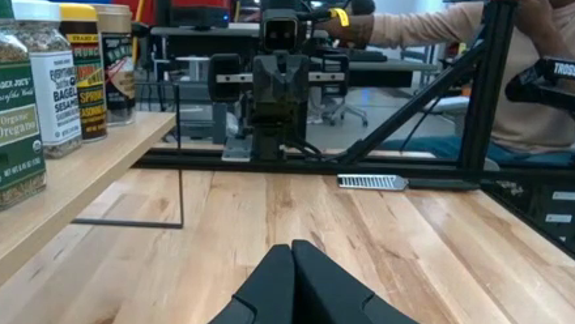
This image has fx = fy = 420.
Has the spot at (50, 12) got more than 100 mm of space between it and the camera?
Yes.
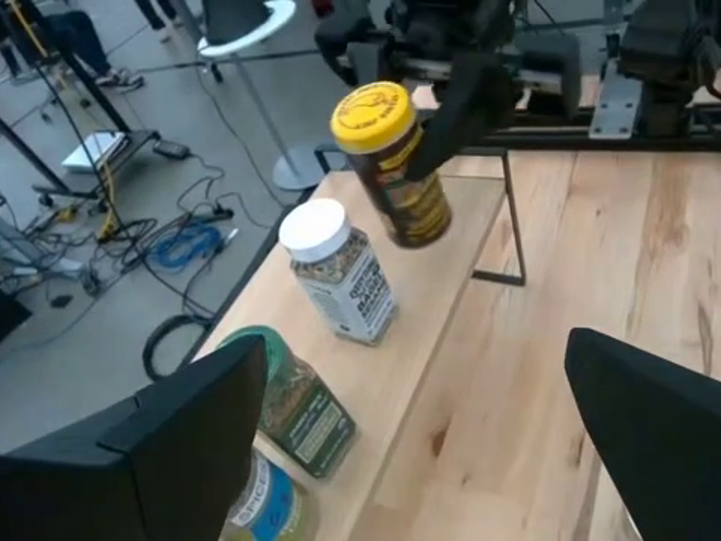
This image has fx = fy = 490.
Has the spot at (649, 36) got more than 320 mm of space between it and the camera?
Yes.
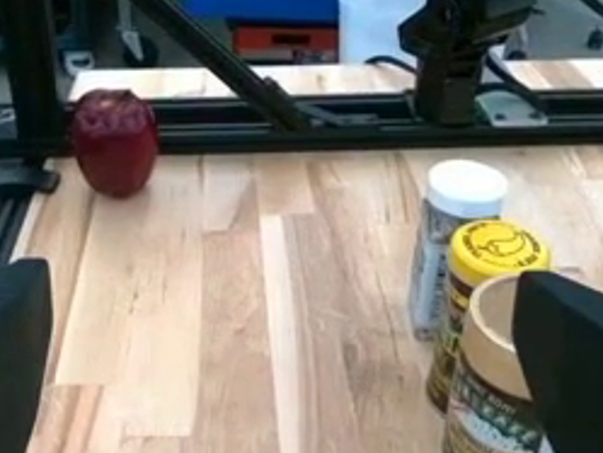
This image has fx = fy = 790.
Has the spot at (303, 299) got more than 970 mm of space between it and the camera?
No.
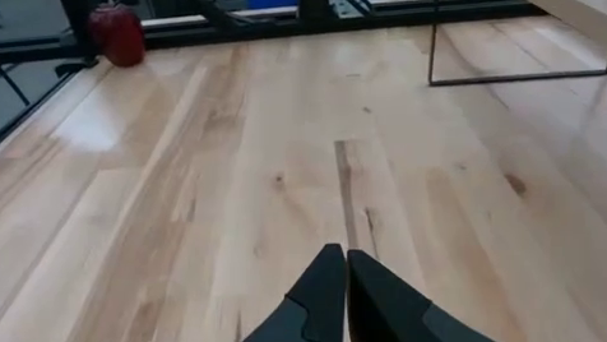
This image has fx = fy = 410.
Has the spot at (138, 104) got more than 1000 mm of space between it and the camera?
No.
